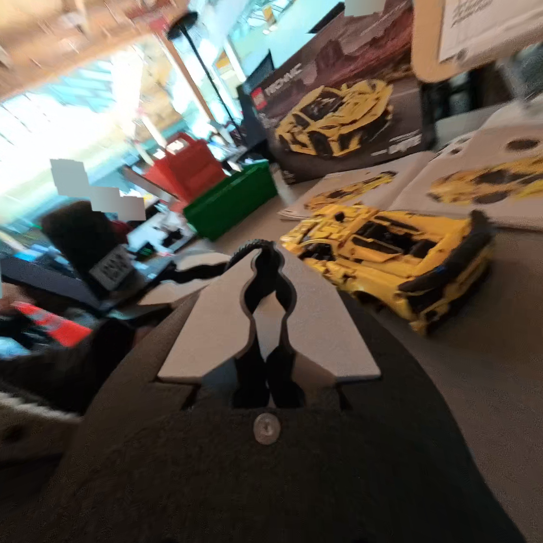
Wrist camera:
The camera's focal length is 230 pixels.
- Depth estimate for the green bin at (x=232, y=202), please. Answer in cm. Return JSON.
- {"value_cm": 65.5}
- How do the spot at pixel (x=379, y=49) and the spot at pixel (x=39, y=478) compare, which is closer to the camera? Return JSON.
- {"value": "spot at pixel (x=39, y=478)"}
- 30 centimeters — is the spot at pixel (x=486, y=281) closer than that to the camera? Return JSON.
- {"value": true}
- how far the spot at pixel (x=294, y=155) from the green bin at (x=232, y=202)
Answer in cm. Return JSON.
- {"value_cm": 21.8}
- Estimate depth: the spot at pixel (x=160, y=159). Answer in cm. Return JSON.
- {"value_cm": 104.4}
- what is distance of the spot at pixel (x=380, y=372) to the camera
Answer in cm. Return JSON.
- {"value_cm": 6.5}
